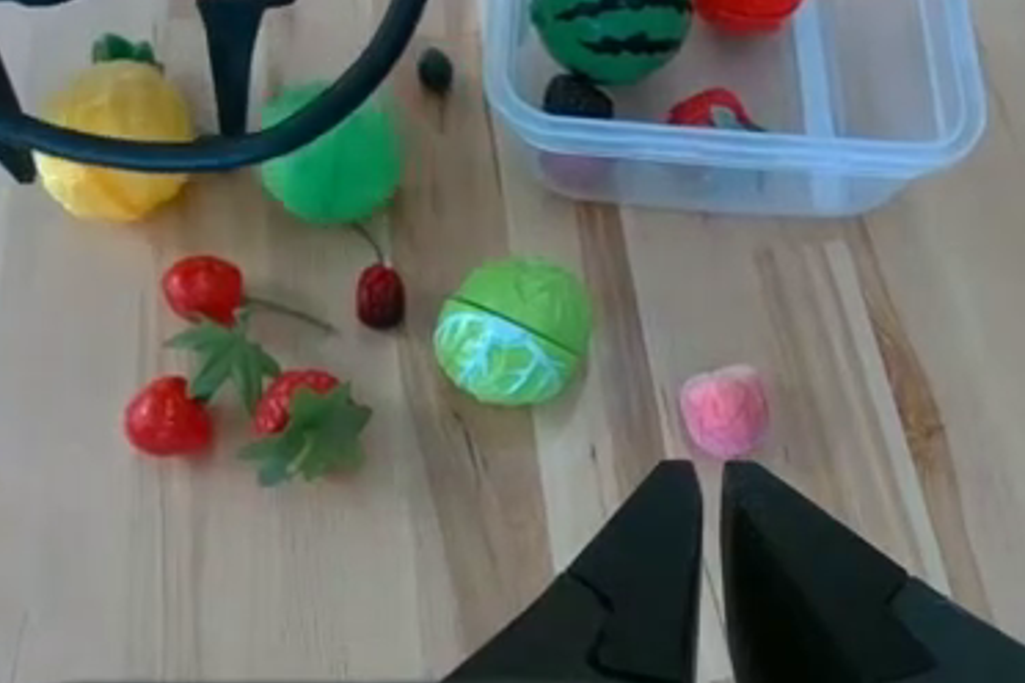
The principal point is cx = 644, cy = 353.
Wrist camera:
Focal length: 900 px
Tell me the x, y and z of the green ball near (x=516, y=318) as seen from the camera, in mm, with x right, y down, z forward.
(-41, -11, 285)
